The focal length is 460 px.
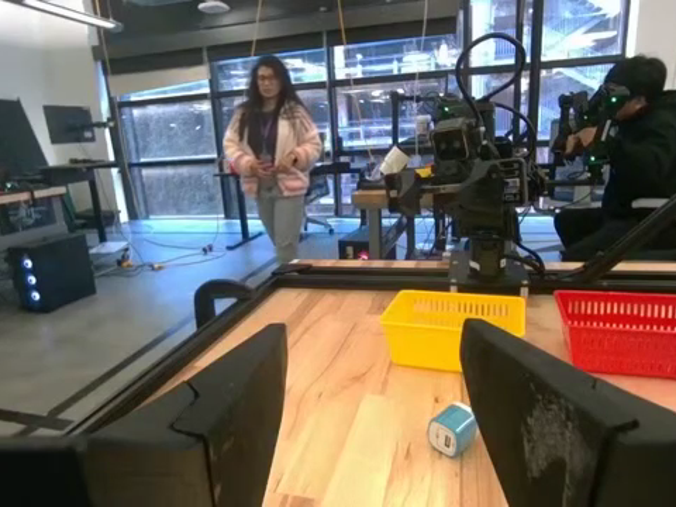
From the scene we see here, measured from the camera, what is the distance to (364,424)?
42.0 centimetres

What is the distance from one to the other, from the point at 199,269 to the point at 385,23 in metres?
2.762

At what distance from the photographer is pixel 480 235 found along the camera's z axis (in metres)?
0.717

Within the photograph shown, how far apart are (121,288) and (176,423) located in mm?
3986

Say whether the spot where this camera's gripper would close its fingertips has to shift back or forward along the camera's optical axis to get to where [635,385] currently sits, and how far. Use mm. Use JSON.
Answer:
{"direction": "forward", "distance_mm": 341}

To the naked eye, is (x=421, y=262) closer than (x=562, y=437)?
No

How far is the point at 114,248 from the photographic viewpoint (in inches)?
165.26

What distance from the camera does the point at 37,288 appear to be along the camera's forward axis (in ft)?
10.371

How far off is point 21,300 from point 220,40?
2.969 metres

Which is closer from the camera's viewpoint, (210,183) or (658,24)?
(658,24)

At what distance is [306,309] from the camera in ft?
2.349

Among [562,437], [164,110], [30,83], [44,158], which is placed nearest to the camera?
[562,437]

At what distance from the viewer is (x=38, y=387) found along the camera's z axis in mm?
2162

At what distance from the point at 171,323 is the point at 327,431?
2.703 m

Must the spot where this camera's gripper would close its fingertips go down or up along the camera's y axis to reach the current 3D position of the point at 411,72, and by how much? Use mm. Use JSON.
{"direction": "up", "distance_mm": 1673}

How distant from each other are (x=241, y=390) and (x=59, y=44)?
5.562 metres

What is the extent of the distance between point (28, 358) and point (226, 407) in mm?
3019

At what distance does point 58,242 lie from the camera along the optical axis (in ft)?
10.916

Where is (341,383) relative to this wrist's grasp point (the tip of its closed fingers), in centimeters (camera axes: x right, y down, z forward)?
(-0.6, 12.1, 38.4)

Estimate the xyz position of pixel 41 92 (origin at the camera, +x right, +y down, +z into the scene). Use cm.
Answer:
(-279.7, -152.1, 427.8)

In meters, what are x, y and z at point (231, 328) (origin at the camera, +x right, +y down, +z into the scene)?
(-0.153, 0.108, 0.655)

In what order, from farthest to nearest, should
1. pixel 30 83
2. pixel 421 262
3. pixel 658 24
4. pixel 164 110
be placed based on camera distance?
pixel 164 110 → pixel 30 83 → pixel 658 24 → pixel 421 262

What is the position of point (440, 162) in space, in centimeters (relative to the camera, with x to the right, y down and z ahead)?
(13.5, -12.0, 60.3)

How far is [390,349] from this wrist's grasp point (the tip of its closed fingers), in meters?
0.417

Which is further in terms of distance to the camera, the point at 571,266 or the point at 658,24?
the point at 658,24

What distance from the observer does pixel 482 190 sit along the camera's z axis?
0.543 meters

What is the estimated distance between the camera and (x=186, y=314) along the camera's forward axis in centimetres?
300.7
